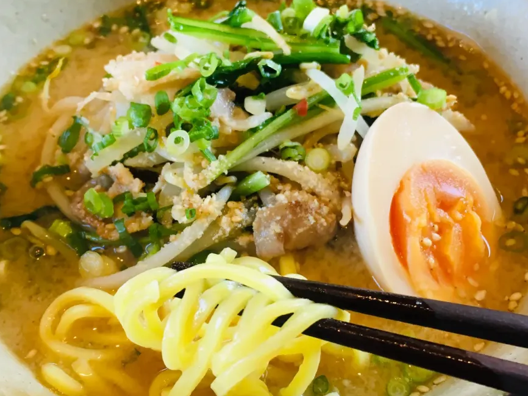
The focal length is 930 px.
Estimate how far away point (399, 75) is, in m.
0.262
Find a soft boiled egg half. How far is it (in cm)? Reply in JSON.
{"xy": [422, 206], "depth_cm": 24.5}
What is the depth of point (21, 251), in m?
0.259
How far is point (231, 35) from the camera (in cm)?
26.3
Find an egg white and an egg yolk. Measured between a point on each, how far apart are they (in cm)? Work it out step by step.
Egg white: at (388, 171), depth ≈ 24.4 cm
Egg yolk: at (441, 230), depth ≈ 24.6 cm
Offset across the image ≈ 2.1 cm
Depth offset = 24.6 - 24.4 = 0.2 cm
Total distance = sqrt(offset across the image^2 + depth offset^2) = sqrt(2.1^2 + 0.2^2) = 2.1 cm
